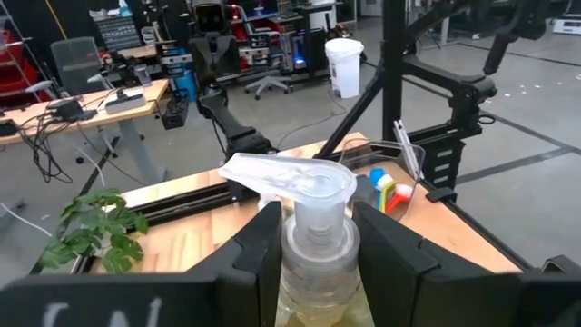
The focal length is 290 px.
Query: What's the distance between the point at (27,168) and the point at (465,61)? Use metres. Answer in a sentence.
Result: The straight-line distance between the point at (27,168) and the point at (465,61) is 5.60 m.
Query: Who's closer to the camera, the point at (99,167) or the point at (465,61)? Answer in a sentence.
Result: Comparing the point at (99,167) with the point at (465,61), the nearer to the camera is the point at (99,167).
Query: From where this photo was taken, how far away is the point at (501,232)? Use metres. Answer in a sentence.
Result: The photo places the point at (501,232) at a depth of 1.56 m.
